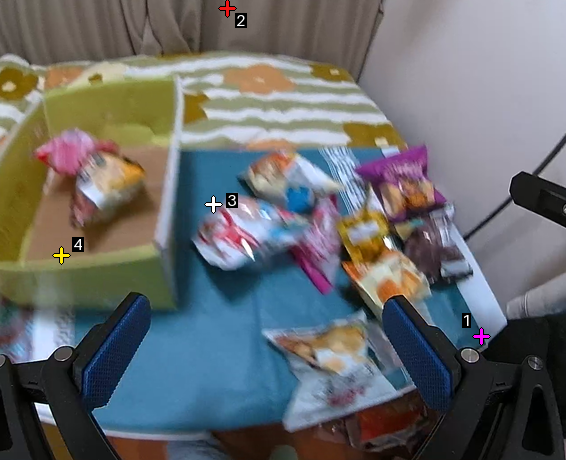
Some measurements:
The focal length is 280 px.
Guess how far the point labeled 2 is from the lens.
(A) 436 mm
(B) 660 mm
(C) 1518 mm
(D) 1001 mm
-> (D) 1001 mm
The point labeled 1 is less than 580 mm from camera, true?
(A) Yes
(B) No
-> (A) Yes
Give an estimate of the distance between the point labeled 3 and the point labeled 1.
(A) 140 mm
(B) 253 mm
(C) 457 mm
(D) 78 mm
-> (C) 457 mm
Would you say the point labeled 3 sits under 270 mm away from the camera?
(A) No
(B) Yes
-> (A) No
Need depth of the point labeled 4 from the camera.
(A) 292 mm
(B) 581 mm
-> (A) 292 mm
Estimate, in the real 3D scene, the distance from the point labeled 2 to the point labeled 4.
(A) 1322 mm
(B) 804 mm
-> (A) 1322 mm
